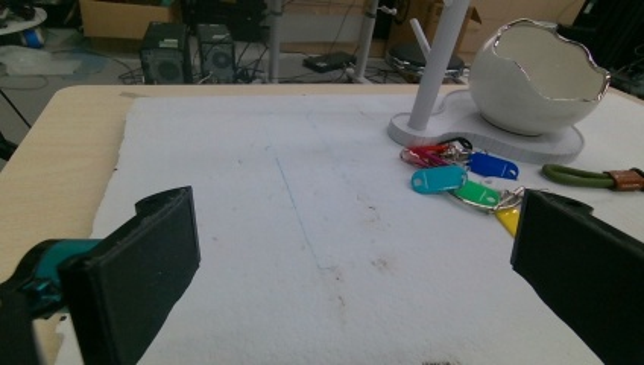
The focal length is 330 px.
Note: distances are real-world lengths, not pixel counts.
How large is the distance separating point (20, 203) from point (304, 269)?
0.224 m

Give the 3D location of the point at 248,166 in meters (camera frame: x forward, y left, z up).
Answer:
(0.288, 0.065, 0.014)

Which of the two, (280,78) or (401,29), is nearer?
(280,78)

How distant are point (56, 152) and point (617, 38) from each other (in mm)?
3292

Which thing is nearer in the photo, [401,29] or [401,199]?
[401,199]

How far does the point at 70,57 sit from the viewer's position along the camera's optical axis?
199.5cm

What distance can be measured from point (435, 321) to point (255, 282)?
0.110 metres

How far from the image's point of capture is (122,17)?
1977 millimetres

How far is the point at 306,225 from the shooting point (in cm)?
24.2

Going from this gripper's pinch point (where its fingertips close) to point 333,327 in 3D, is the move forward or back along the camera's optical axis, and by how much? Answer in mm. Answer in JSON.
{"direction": "forward", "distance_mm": 71}

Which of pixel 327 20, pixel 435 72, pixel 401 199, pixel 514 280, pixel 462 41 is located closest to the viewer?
pixel 514 280

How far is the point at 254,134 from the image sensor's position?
330 millimetres

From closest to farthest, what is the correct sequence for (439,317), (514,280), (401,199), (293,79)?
(439,317), (514,280), (401,199), (293,79)

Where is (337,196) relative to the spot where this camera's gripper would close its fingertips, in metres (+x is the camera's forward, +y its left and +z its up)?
(0.159, -0.003, -0.004)

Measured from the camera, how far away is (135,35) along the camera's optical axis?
80.41 inches

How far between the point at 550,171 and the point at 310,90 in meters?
0.317

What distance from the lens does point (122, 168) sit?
267 mm

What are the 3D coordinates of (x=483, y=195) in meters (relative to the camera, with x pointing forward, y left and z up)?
(0.285, -0.140, -0.011)

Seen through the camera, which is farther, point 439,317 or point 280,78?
point 280,78

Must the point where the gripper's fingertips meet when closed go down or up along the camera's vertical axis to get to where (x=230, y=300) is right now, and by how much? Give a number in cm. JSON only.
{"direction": "down", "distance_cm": 6.0}

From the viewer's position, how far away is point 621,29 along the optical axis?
2326 mm

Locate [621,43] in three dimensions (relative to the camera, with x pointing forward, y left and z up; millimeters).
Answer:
(2371, -2165, 1005)

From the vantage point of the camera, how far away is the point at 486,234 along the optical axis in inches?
10.17

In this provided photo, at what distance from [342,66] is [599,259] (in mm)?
2417

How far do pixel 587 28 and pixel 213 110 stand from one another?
299.9 cm

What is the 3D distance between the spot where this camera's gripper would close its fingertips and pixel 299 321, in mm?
103

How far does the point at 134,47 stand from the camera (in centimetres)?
212.7
